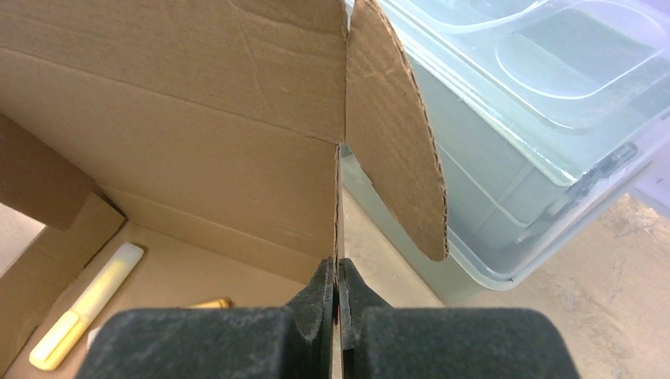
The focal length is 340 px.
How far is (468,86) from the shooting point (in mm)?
196

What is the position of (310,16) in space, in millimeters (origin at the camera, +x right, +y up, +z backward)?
(-8, 43, -82)

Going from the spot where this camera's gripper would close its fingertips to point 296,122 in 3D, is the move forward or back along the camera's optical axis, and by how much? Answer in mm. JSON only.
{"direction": "back", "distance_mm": 29}

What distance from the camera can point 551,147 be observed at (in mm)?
172

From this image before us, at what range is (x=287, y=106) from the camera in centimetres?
11.4

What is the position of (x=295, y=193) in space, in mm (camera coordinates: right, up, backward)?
(-22, 1, -168)

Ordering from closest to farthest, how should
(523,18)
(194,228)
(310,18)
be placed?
1. (310,18)
2. (523,18)
3. (194,228)

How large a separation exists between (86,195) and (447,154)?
0.981 feet

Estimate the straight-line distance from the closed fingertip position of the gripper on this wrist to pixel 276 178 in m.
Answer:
0.046

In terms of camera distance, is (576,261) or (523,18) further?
(576,261)

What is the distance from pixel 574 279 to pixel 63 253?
19.55 inches

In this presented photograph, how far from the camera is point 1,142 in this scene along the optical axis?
0.700 ft

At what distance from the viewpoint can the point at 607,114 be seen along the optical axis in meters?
0.178

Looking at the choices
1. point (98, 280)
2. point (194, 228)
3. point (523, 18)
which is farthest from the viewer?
point (98, 280)

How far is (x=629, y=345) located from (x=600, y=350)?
0.098 ft

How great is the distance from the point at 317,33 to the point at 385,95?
0.077 feet

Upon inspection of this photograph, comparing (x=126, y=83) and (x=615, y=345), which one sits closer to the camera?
(x=126, y=83)

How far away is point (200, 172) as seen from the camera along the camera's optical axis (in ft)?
0.614

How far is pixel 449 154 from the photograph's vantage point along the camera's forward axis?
0.242 metres

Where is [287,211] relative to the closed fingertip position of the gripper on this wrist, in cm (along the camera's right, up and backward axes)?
(-2.8, 1.7, -4.3)

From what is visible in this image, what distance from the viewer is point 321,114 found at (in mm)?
110

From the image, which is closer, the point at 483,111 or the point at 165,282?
the point at 483,111

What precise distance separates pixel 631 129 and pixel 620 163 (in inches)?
0.86

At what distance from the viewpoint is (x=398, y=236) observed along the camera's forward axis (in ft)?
1.113

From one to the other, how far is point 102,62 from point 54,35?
1.8 cm

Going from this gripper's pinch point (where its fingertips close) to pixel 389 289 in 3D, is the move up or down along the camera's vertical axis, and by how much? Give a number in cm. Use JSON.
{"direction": "down", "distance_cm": 6.9}

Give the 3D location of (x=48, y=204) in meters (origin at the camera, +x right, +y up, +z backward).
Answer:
(-0.227, -0.008, -0.263)
